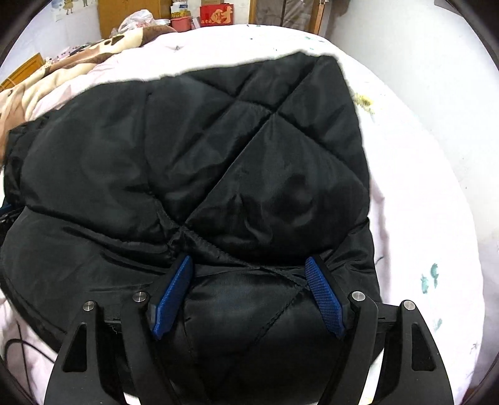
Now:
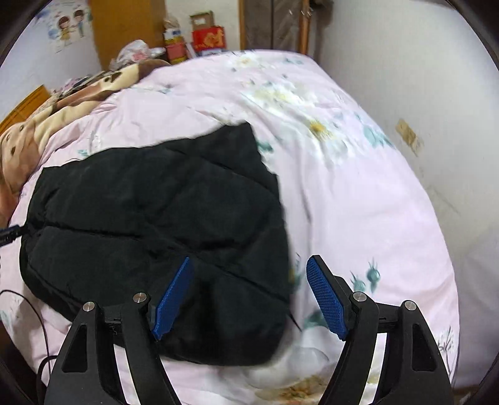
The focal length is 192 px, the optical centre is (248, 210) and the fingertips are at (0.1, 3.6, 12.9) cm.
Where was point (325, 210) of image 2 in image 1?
[389, 191]
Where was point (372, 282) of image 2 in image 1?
[434, 279]
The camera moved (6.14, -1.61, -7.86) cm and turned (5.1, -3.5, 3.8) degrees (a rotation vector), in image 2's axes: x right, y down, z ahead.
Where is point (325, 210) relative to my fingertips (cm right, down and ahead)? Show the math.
Match in image 1: (389, 191)
Lens distortion: too large to triangulate
Depth by eye ≈ 24.0 cm
Right of the camera ≈ 10.3 cm
Down from the camera ≈ 0.0 cm
Offset = (right, down, depth) - fingertips = (10.3, 0.0, 24.0) - (0.1, 3.6, 12.9) = (10.2, -3.6, 11.1) cm
Between the fingers? no
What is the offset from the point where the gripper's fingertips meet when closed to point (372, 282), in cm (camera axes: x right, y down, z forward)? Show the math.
Match in image 1: (434, 279)
Lens distortion: too large to triangulate
Depth by eye ≈ 17.9 cm
Right of the camera ≈ 14.6 cm
Down from the camera ≈ 8.5 cm
Offset = (right, down, depth) - fingertips = (14.6, 8.5, 17.9) - (0.1, 3.6, 12.9) = (14.5, 4.9, 5.0) cm
Between the fingers? no
